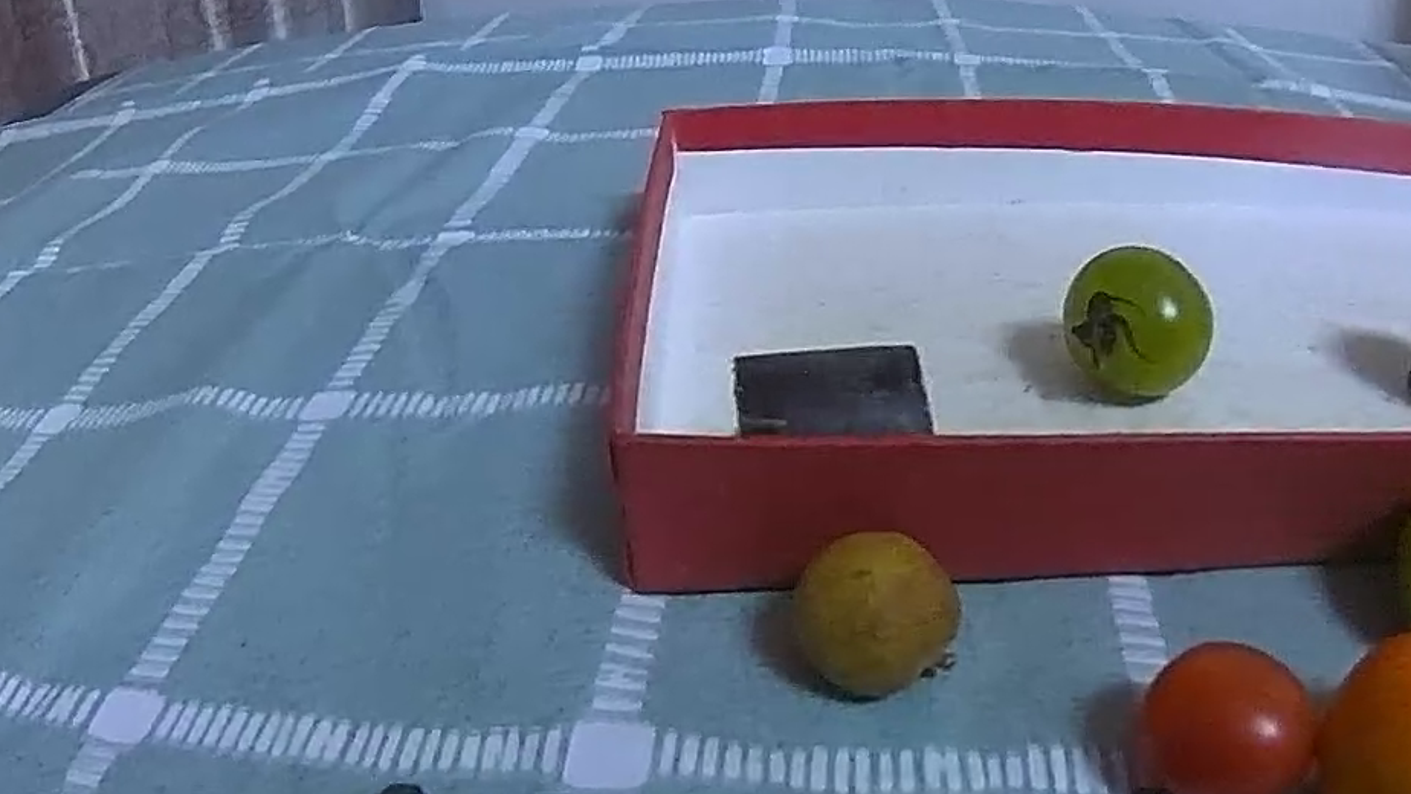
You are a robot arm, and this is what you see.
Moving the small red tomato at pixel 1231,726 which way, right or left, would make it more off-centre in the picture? right
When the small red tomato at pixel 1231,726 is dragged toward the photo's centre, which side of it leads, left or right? left
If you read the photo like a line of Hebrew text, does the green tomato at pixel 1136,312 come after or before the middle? before
